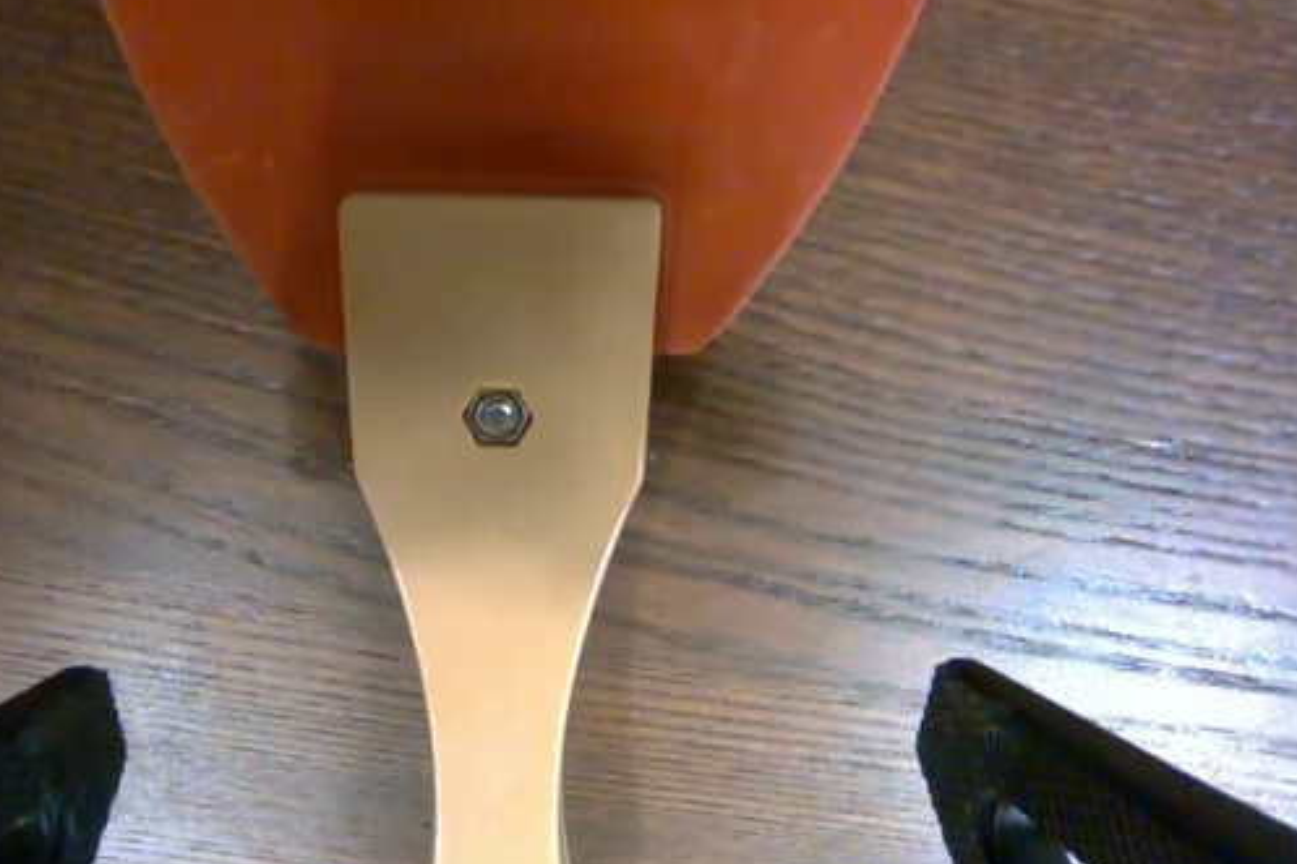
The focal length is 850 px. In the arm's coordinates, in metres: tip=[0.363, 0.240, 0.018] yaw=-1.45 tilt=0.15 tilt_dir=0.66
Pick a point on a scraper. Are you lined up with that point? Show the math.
Scraper: pixel (502, 539)
Going straight down, the gripper lands at: (526, 650)
Gap right in the picture ~ -0.003 m
Gap up in the picture ~ 0.015 m
Picture right, in the arm's axes = (cos(yaw), sin(yaw)) = (cos(-1.45), sin(-1.45)) = (0.121, -0.993)
Picture up, in the arm's axes = (-sin(yaw), cos(yaw)) = (0.993, 0.121)
Move = gap right * picture right + gap up * picture up = -0.003 * (0.121, -0.993) + 0.015 * (0.993, 0.121) = (0.015, 0.005) m
Target = tip + move = (0.363, 0.240) + (0.015, 0.005) = (0.378, 0.245) m
Length of the move = sqrt(0.015**2 + 0.005**2) = 0.016 m
Lined up (within 0.02 m)? 0.016 < 0.02, so yes
